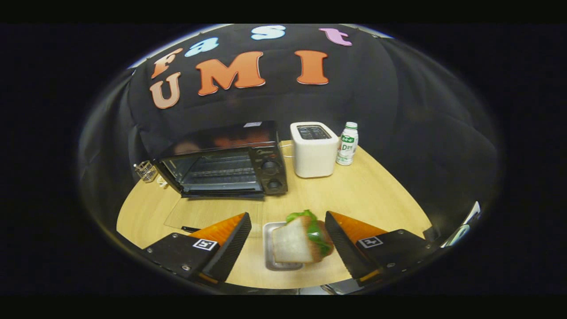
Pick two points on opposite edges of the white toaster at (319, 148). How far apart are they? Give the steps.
Physical size ~ 12.3 cm
Endpoints: (293, 151), (338, 146)
Size in pixels = sqrt((338 - 293)**2 + (151 - 146)**2) = 45 px
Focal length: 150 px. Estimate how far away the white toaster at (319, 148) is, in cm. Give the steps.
Distance = focal length * physical size / size in pixels = 150 * 12.3 / 45 = 41.0 cm
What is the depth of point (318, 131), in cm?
41.7
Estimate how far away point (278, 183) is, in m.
0.350
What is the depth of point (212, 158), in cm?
53.1
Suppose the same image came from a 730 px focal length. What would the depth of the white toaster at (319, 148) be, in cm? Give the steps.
Distance = focal length * physical size / size in pixels = 730 * 12.3 / 45 = 199.5 cm
